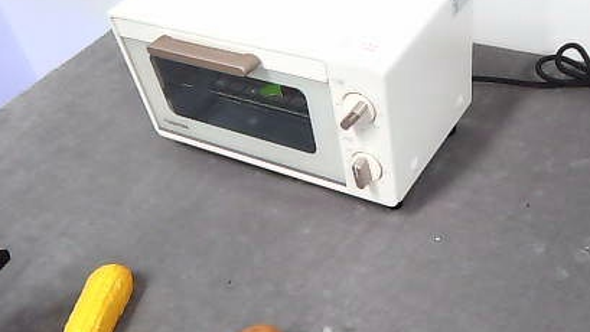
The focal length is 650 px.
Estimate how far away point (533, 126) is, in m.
0.806
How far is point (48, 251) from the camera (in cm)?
78.0
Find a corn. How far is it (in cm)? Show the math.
Position in the image: (98, 308)
Edge pixels: (72, 313), (113, 331)
Span in pixels = sqrt((113 - 72)^2 + (331 - 313)^2) = 45 px
Physical span ≈ 4.4 cm
Depth = focal length * physical span / span in pixels = 650 * 4.4 / 45 = 63.6 cm
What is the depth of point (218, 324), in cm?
67.1
